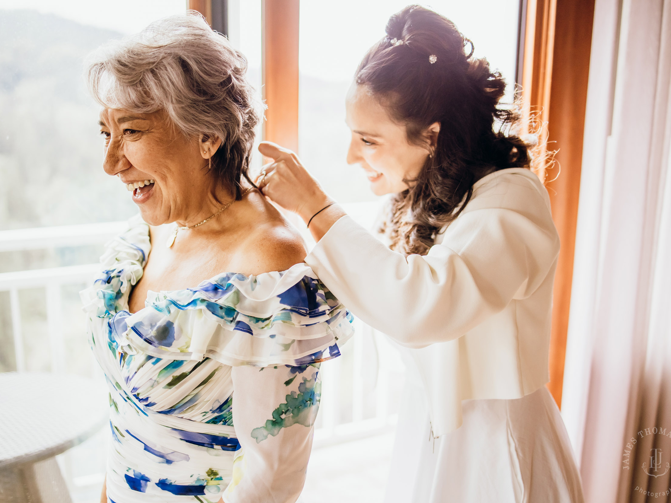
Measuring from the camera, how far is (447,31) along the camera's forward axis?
1025mm

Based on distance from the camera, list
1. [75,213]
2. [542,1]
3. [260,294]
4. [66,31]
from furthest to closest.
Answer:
[75,213] > [542,1] > [66,31] > [260,294]

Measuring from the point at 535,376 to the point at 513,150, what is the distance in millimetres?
514

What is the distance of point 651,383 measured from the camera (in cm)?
186

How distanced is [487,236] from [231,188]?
20.6 inches

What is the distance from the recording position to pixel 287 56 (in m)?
1.39

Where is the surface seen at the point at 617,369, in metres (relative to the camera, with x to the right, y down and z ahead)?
(1.05, 0.44, 1.83)

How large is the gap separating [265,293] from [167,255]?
379 millimetres

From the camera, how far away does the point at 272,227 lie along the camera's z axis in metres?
0.90

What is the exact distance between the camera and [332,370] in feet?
7.63

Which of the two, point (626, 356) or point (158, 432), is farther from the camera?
point (626, 356)

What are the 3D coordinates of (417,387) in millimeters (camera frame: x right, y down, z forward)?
(198, 329, 1164)

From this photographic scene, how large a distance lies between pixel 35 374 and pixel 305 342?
1204mm

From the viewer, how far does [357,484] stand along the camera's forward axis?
2239 millimetres

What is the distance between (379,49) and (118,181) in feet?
4.60

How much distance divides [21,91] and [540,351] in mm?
1501

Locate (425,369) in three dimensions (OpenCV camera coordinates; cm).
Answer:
(20, 26, 105)

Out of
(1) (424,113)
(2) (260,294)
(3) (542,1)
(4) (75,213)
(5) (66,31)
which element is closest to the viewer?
(2) (260,294)

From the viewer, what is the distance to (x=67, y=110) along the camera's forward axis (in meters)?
1.56

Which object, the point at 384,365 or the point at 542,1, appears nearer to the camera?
the point at 542,1

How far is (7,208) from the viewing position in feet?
4.98

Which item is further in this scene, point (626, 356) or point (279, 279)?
point (626, 356)

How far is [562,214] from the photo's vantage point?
1.90 meters
